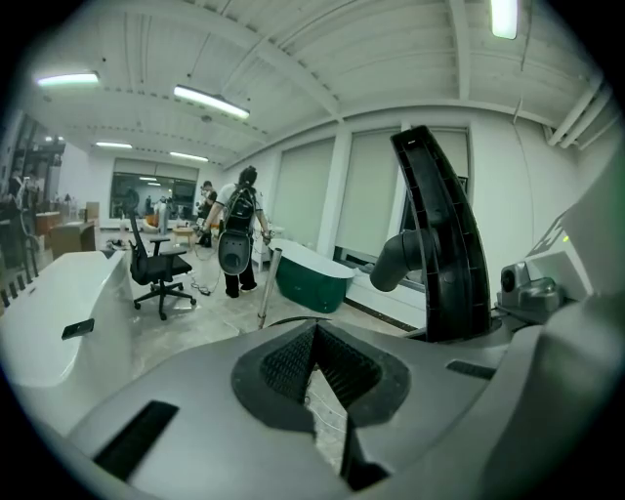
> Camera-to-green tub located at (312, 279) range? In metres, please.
1.59 m
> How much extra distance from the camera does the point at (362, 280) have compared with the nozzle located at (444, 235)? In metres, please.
1.76 m
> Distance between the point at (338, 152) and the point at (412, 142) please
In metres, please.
2.31 m
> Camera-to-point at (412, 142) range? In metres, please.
0.13 m
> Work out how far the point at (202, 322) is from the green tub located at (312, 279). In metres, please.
1.19 m
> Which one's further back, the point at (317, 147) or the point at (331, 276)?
The point at (317, 147)
